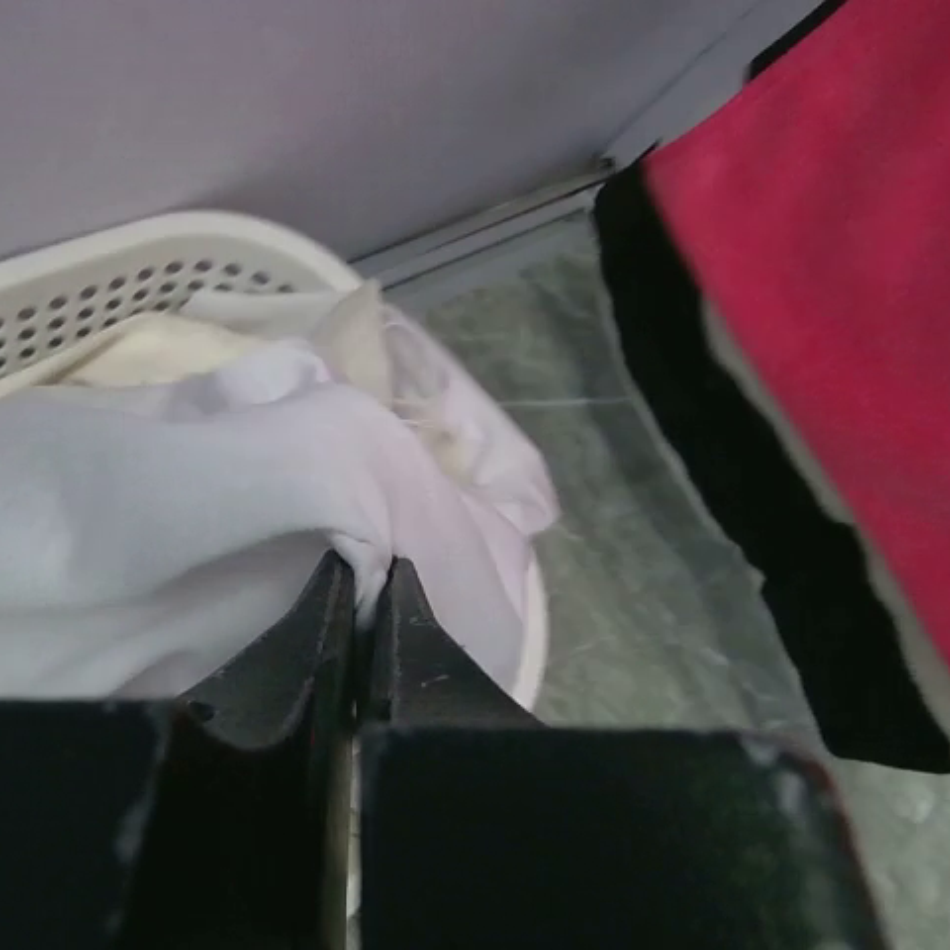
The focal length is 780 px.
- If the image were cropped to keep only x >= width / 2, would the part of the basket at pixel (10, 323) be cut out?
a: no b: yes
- b: yes
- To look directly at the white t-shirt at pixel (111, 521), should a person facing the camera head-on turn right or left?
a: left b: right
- b: right
